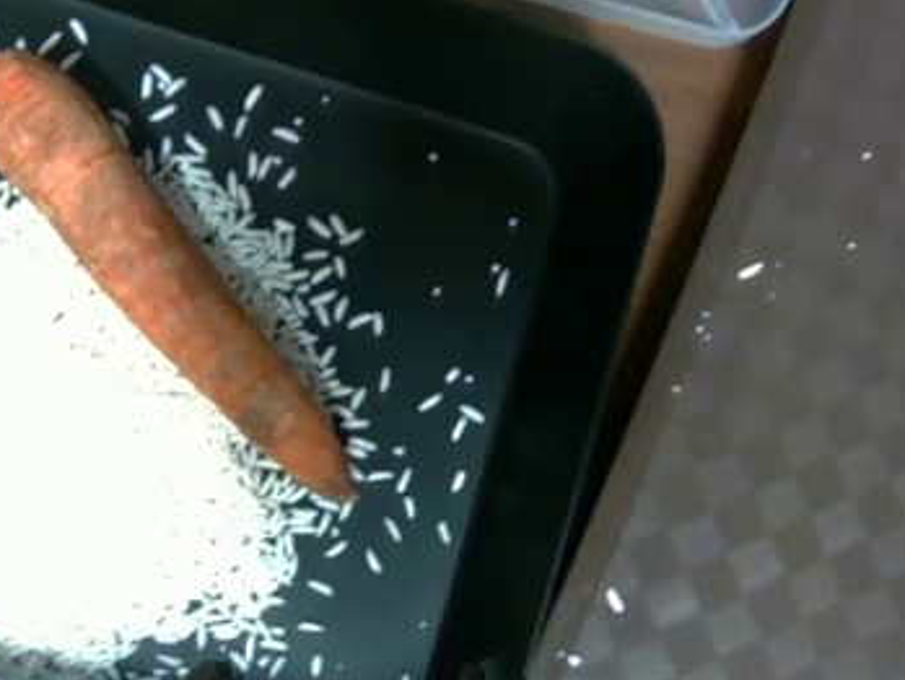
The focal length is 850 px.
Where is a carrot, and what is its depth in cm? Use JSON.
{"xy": [42, 131], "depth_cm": 17.5}
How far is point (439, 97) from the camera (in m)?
0.208
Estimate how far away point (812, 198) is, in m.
0.224
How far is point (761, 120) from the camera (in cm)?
22.2
